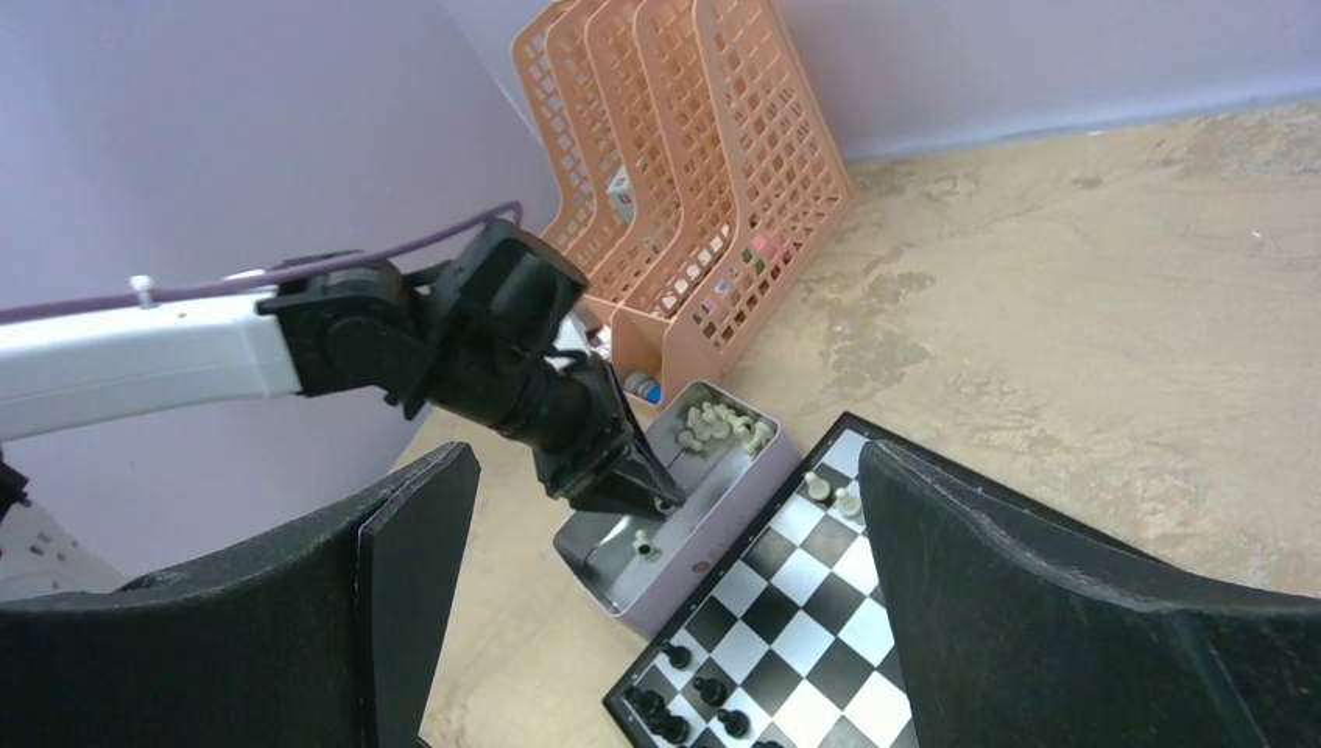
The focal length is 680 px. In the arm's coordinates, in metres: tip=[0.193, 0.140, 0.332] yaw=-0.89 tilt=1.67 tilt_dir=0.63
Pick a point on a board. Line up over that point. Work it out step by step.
Board: at (782, 624)
Where the gripper would land: below the picture
Error right in the picture ~ -0.093 m
Error up in the picture ~ 0.109 m
Picture right, in the arm's axes = (cos(yaw), sin(yaw)) = (cos(-0.89), sin(-0.89)) = (0.629, -0.777)
Picture up, in the arm's axes = (-sin(yaw), cos(yaw)) = (0.777, 0.629)
Move = error right * picture right + error up * picture up = -0.093 * (0.629, -0.777) + 0.109 * (0.777, 0.629) = (0.026, 0.141) m
New position = tip + move = (0.193, 0.140) + (0.026, 0.141) = (0.219, 0.281) m
Length of the move = sqrt(0.026**2 + 0.141**2) = 0.143 m
Lined up before the move (within 0.02 m)? 0.143 >= 0.02, so no
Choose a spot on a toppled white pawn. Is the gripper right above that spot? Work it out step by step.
Toppled white pawn: at (818, 490)
Where the gripper would land: below the picture
Error right in the picture ~ -0.052 m
Error up in the picture ~ 0.201 m
Picture right, in the arm's axes = (cos(yaw), sin(yaw)) = (cos(-0.89), sin(-0.89)) = (0.629, -0.777)
Picture up, in the arm's axes = (-sin(yaw), cos(yaw)) = (0.777, 0.629)
Move = error right * picture right + error up * picture up = -0.052 * (0.629, -0.777) + 0.201 * (0.777, 0.629) = (0.123, 0.167) m
New position = tip + move = (0.193, 0.140) + (0.123, 0.167) = (0.316, 0.307) m
Length of the move = sqrt(0.123**2 + 0.167**2) = 0.207 m
Lined up (within 0.02 m)? 0.207 >= 0.02, so no
